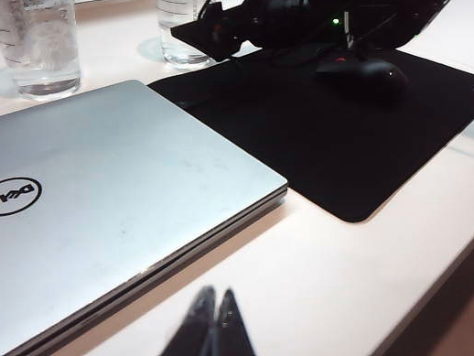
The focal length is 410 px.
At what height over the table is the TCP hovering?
5 in
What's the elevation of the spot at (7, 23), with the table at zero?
3 in
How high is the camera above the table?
9 in
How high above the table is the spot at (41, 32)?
3 in
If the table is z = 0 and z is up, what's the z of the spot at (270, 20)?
3 in
